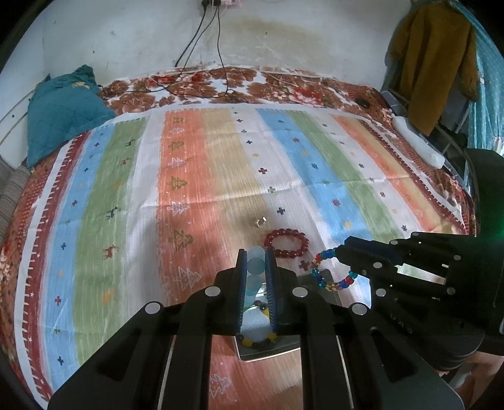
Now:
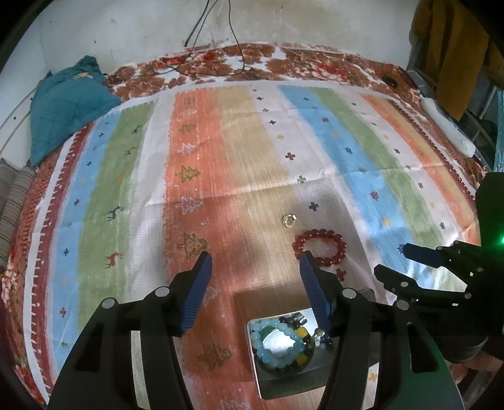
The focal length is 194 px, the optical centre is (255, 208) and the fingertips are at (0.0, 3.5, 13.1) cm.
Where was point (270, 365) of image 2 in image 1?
[247, 340]
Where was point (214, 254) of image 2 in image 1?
[198, 247]
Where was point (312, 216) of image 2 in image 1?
[280, 219]
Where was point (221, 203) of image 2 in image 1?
[204, 207]
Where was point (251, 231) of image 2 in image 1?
[229, 230]
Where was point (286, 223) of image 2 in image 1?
[258, 224]
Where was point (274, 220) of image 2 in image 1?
[248, 221]
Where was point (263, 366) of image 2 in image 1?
[242, 341]
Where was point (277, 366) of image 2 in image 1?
[254, 340]
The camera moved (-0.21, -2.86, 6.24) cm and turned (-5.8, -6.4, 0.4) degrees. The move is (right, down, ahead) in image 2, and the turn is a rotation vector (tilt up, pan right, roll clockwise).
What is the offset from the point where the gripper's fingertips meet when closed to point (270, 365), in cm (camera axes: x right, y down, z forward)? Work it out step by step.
Same point in image 1: (247, 340)
Lens distortion: too large to triangulate
Depth ≈ 16.9 cm
Right of the camera ≈ 1.7 cm
Down from the camera ≈ 18.1 cm
From the fingertips = (right, down, depth) - fingertips = (1.7, 18.1, 16.9) - (0.0, 3.5, 13.1) = (1.7, 14.6, 3.8) cm
Would the fingertips close on that exact spot? no
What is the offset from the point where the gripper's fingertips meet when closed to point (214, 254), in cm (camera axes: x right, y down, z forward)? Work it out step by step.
Same point in image 1: (198, 247)
Lens distortion: small
Corrected for the turn = (198, 247) rotated by (5.8, 6.4, -0.4) degrees = (222, 226)
Disparity in y = 226 - 254 = -28 px
Pixels from centre = 226 - 208 = 18 px
Depth = (focal length × move down - pixels from centre × move ahead) / disparity = (194 × (-2.86) - 18 × 6.24) / (-28) = (-554.84 - 112.32) / (-28) = -667.16 / (-28) = 23.8 cm
Right of the camera ≈ -5.2 cm
Down from the camera ≈ 5.9 cm
From the fingertips = (right, down, depth) - fingertips = (-5.2, 5.9, 23.8) - (0.0, 3.5, 13.1) = (-5.2, 2.4, 10.7) cm
Would the fingertips close on that exact spot? no
